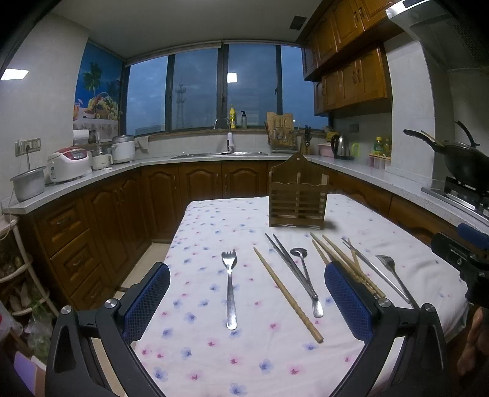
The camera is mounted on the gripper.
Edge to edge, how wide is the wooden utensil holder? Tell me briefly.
It measures about 5.1 inches.
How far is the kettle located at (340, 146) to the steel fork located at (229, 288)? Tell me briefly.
About 63.9 inches apart.
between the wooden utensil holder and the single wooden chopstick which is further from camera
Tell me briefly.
The wooden utensil holder is farther.
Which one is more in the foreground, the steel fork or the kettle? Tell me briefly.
The steel fork, it seems.
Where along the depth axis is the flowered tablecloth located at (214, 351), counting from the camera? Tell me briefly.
That's 6.0 inches.
